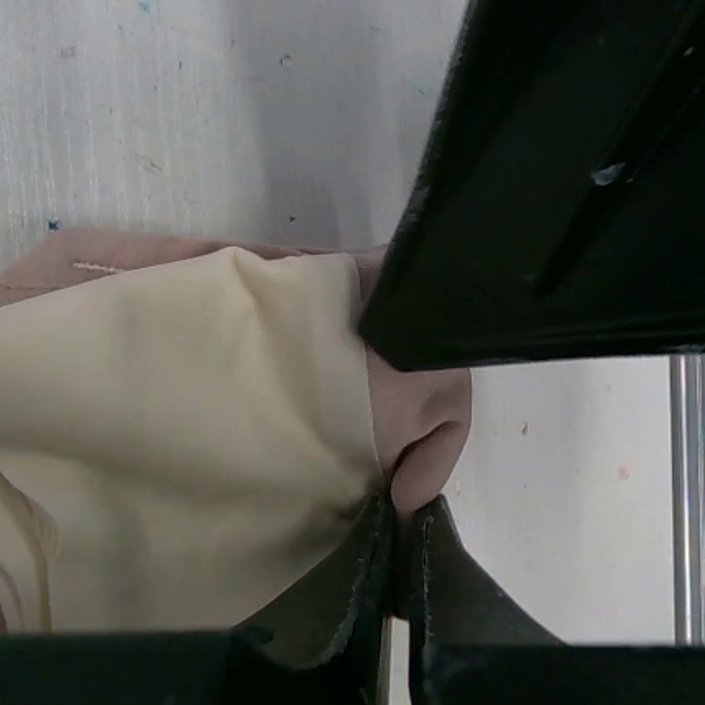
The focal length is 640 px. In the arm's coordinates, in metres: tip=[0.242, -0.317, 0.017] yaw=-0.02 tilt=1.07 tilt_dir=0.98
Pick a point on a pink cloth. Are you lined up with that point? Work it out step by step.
Pink cloth: at (423, 410)
Spot straight below the gripper: (371, 497)
Offset right in the image ≈ -0.001 m
Offset up in the image ≈ 0.023 m
Image right, in the arm's axes = (cos(yaw), sin(yaw)) = (cos(-0.02), sin(-0.02)) = (1.000, -0.020)
Image up, in the arm's axes = (-sin(yaw), cos(yaw)) = (0.020, 1.000)
Move = offset right · image right + offset up · image up = -0.001 · (1.000, -0.020) + 0.023 · (0.020, 1.000) = (-0.001, 0.023) m
New position = tip + move = (0.242, -0.317) + (-0.001, 0.023) = (0.241, -0.294) m
Distance to move = √((-0.001)² + 0.023²) = 0.023 m
Lined up (within 0.02 m)? 0.023 ≥ 0.02, so no
